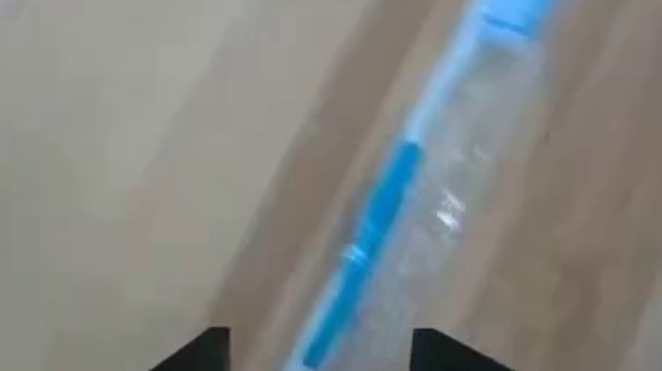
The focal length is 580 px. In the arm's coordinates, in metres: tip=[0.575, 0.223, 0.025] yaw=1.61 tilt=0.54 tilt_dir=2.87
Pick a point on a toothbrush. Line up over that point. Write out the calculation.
Toothbrush: at (512, 4)
Going straight down, the gripper lands at: (290, 348)
Offset right in the image ≈ 0.062 m
Offset up in the image ≈ 0.093 m
Image right, in the arm's axes = (cos(yaw), sin(yaw)) = (cos(1.61), sin(1.61)) = (-0.039, 0.999)
Image up, in the arm's axes = (-sin(yaw), cos(yaw)) = (-0.999, -0.039)
Move = offset right × image right + offset up × image up = 0.062 × (-0.039, 0.999) + 0.093 × (-0.999, -0.039) = (-0.095, 0.058) m
Goal = tip + move = (0.575, 0.223) + (-0.095, 0.058) = (0.480, 0.281) m
Length of the move = √((-0.095)² + 0.058²) = 0.111 m
Lined up before moving (within 0.02 m)? 0.111 ≥ 0.02, so no
